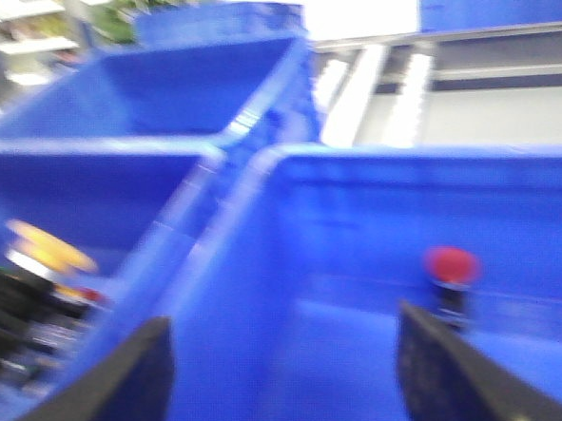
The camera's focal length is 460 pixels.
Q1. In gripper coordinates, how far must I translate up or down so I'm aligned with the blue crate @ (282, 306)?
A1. down: 15.5 centimeters

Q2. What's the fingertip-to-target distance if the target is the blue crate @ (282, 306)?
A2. ~31.5 centimeters

